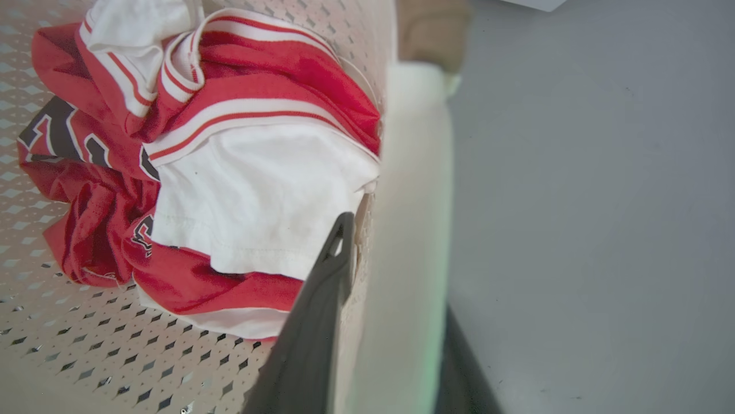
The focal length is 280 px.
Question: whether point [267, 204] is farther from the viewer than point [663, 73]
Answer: no

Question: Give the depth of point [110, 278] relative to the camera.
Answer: It's 20.3 cm away.

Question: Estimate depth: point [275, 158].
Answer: 16.7 cm from the camera.

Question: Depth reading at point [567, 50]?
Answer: Roughly 41.4 cm.

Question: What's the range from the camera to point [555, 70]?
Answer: Around 42.1 cm.

